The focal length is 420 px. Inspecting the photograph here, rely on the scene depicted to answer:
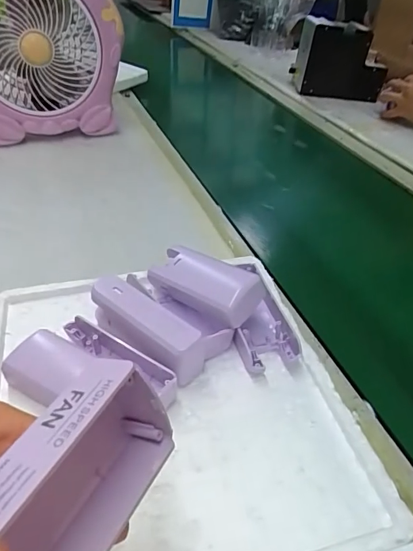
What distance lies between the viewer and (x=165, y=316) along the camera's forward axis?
32.6 centimetres

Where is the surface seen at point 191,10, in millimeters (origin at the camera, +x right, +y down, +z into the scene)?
(-50, -914, 1462)

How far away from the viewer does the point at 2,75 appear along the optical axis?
27.20 inches

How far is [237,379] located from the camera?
13.21 inches

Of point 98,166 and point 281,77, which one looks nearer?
point 98,166

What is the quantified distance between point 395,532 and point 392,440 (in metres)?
0.088

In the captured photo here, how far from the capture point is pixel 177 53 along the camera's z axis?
149.6cm

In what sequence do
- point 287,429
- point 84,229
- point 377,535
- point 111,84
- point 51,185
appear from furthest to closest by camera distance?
point 111,84
point 51,185
point 84,229
point 287,429
point 377,535

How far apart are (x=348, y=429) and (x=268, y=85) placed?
92.8 centimetres

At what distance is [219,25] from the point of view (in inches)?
57.29

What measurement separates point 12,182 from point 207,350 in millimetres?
420

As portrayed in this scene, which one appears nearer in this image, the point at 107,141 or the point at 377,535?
the point at 377,535

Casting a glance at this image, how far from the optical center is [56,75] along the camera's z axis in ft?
2.187

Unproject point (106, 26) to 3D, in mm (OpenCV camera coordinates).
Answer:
(-153, -378, 646)

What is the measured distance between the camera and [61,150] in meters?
0.673

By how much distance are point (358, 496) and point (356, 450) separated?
29mm

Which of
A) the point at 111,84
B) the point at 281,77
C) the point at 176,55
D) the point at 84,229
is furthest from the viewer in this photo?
the point at 176,55

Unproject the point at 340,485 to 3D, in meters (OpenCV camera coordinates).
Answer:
(0.087, 0.136, 0.275)

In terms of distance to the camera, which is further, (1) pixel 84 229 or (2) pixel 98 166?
(2) pixel 98 166

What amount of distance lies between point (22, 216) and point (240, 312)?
335 mm

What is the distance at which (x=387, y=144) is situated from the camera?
2.515ft

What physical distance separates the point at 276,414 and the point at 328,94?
0.857m

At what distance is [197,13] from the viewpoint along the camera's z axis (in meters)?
1.509
